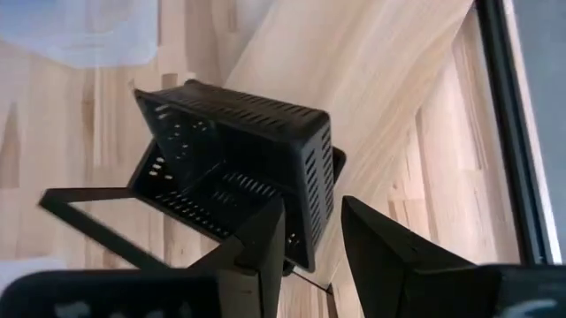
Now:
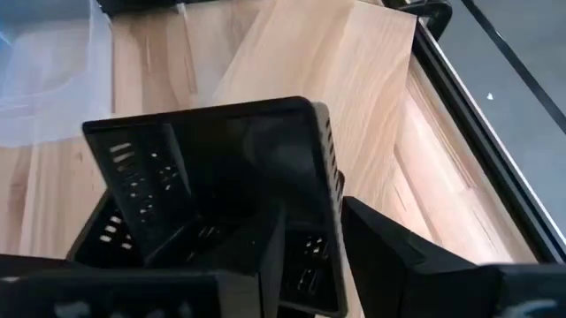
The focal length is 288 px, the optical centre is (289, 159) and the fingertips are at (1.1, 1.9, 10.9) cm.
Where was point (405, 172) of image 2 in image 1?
[420, 141]
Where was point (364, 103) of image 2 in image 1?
[396, 72]
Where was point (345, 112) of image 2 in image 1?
[373, 79]
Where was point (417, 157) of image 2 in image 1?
[438, 129]
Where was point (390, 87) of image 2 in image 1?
[430, 54]
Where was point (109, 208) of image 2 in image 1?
[155, 151]
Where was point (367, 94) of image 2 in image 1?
[402, 60]
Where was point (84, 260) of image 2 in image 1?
[139, 189]
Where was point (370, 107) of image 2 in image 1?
[402, 75]
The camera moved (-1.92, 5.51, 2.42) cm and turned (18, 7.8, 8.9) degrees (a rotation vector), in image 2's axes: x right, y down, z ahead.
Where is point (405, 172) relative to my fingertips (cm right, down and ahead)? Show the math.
Match in image 1: (420, 141)
Lens distortion: small
Without the rotation = (420, 141) rotated by (-18, -7.8, -8.9) degrees = (380, 215)
Disparity in y = 215 - 172 = 43 px
Pixels from centre = 215 - 159 = 56 px
Depth = (focal length × move down - pixels from centre × move ahead) / disparity = (288 × 5.51 - 56 × 2.42) / 43 = (1586.88 - 135.52) / 43 = 1451.36 / 43 = 33.8 cm
Right of the camera = (x - centre x) × depth / focal length = (405 - 289) × 33.8 / 288 = 13.6 cm
Down from the camera = (y - centre y) × depth / focal length = (172 - 159) × 33.8 / 288 = 1.5 cm
Offset = (right, down, depth) - fingertips = (13.6, 1.5, 33.8) - (1.1, 1.9, 10.9) = (12.5, -0.4, 22.9) cm
Would closing now pinch that exact spot? no
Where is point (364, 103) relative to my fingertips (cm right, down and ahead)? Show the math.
Match in image 1: (396, 72)
Lens distortion: small
Without the rotation = (396, 72) rotated by (-18, -7.8, -8.9) degrees = (343, 155)
Disparity in y = 155 - 103 = 52 px
Pixels from centre = 155 - 159 = -4 px
Depth = (focal length × move down - pixels from centre × move ahead) / disparity = (288 × 5.51 - (-4) × 2.42) / 52 = (1586.88 - (-9.68)) / 52 = 1596.56 / 52 = 30.7 cm
Right of the camera = (x - centre x) × depth / focal length = (364 - 289) × 30.7 / 288 = 8.0 cm
Down from the camera = (y - centre y) × depth / focal length = (103 - 159) × 30.7 / 288 = -6.0 cm
Offset = (right, down, depth) - fingertips = (8.0, -6.0, 30.7) - (1.1, 1.9, 10.9) = (6.9, -7.9, 19.8) cm
Would closing now pinch that exact spot? no
